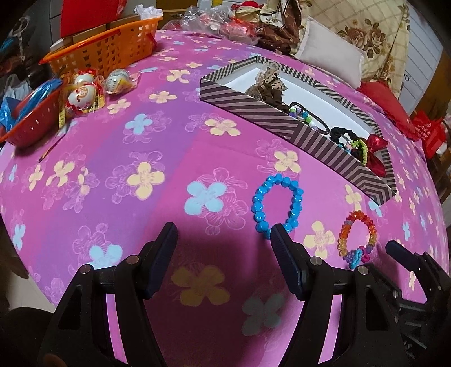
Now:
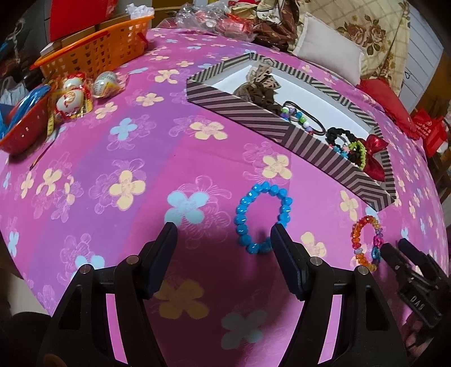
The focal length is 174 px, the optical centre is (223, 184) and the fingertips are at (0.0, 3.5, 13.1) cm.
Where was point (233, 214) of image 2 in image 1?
[250, 203]
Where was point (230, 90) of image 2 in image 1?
[242, 90]
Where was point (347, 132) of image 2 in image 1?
[350, 131]
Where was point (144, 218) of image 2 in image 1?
[164, 207]
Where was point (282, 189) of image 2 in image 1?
[293, 181]
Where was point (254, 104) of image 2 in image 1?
[265, 103]
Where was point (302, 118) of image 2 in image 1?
[308, 118]
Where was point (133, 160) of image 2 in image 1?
[150, 152]
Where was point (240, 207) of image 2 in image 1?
[257, 197]
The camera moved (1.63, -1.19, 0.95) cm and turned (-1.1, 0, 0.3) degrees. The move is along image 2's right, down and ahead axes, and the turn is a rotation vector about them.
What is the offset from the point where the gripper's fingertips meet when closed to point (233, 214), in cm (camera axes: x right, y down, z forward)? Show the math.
In image 1: (250, 203)
Lens distortion: small
Corrected for the turn = (250, 203) rotated by (1.1, 0, -0.3) degrees = (250, 199)
Disparity in x = 250 - 233 = 17 px
Pixels from centre = 250 - 223 = 27 px
Depth = (focal length * move right - pixels from centre * move ahead) / disparity = (174 * 1.63 - 27 * 0.95) / 17 = (283.62 - 25.65) / 17 = 257.97 / 17 = 15.2 cm
Right of the camera = (x - centre x) * depth / focal length = (233 - 223) * 15.2 / 174 = 0.9 cm
Down from the camera = (y - centre y) * depth / focal length = (214 - 184) * 15.2 / 174 = 2.6 cm
Offset = (right, down, depth) - fingertips = (0.9, 2.6, 15.2) - (0.0, 3.5, 13.1) = (0.9, -0.9, 2.1) cm
Would closing now pinch that exact spot? no
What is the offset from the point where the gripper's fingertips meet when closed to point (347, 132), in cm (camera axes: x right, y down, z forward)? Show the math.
In image 1: (350, 131)
Lens distortion: too large to triangulate
Estimated depth ≈ 22.3 cm
Right of the camera ≈ 20.5 cm
Down from the camera ≈ -8.7 cm
Offset = (right, down, depth) - fingertips = (20.5, -8.7, 22.3) - (0.0, 3.5, 13.1) = (20.5, -12.2, 9.2) cm
Would closing now pinch that exact spot? no
